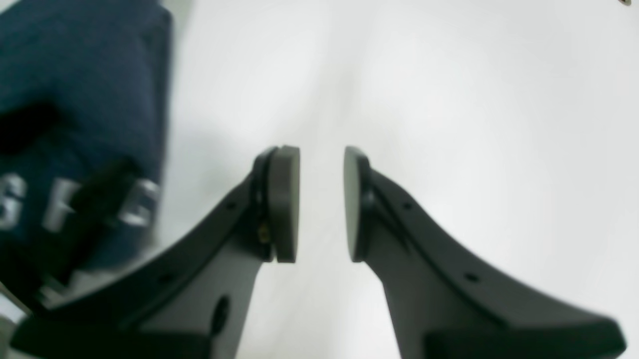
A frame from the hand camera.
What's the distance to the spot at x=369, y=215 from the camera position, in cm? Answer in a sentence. The camera sees the spot at x=369, y=215 at a depth of 8.8 cm.
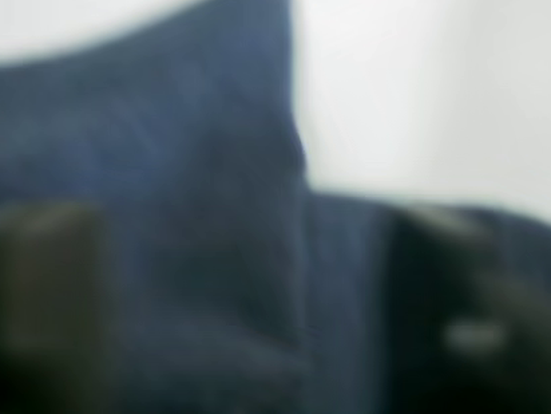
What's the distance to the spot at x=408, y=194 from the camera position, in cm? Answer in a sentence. The camera sees the spot at x=408, y=194 at a depth of 20.4 cm.
